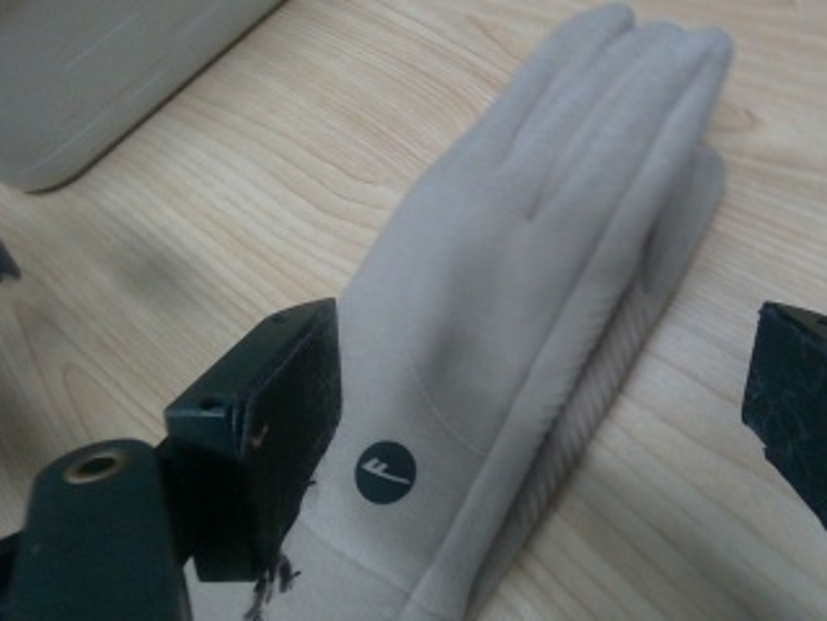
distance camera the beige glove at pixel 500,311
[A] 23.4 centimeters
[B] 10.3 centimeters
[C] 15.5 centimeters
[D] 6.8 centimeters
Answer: [C]
